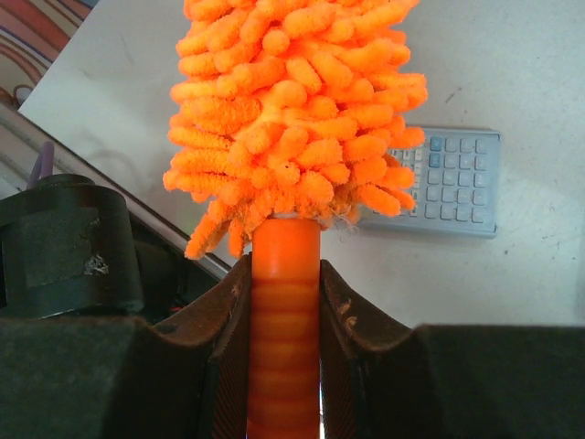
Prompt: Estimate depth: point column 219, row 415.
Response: ~0.069 m

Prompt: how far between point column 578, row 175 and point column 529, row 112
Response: ~0.058 m

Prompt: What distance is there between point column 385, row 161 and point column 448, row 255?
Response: ~0.176 m

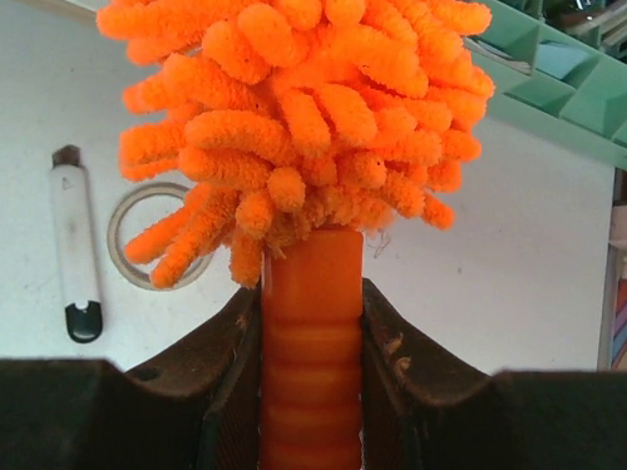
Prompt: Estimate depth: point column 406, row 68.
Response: ~0.098 m

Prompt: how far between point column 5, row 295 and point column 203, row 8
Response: ~0.396 m

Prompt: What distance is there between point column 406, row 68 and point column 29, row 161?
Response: ~0.414 m

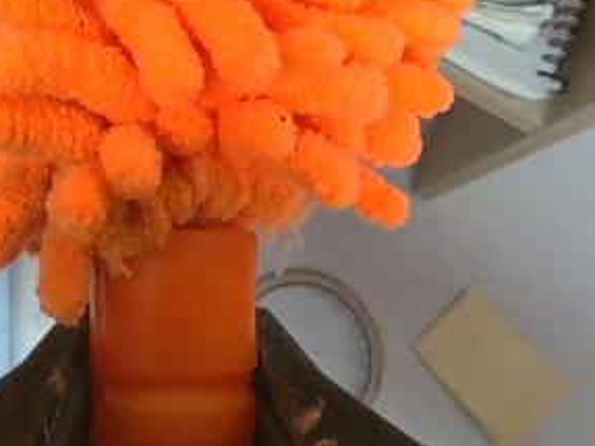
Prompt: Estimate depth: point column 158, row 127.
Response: ~0.098 m

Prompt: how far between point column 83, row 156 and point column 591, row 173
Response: ~0.487 m

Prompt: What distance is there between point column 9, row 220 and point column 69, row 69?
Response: ~0.022 m

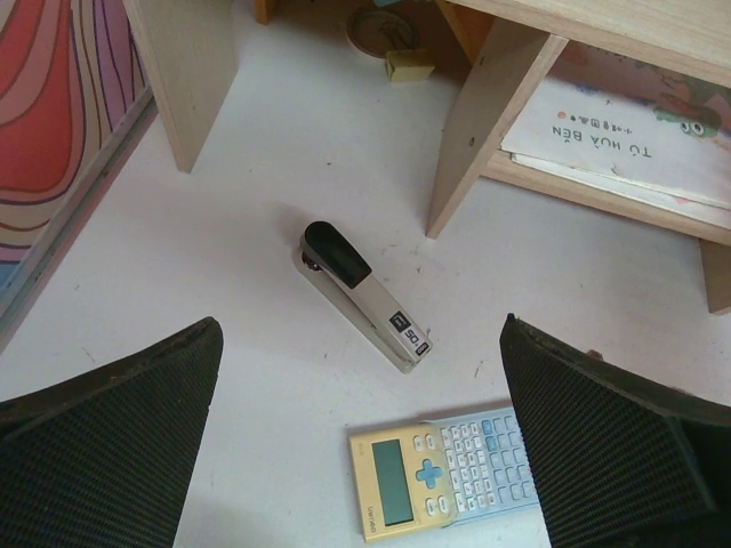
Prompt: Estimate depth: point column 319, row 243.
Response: ~0.369 m

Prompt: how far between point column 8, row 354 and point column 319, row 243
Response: ~0.259 m

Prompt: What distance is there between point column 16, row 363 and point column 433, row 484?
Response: ~0.340 m

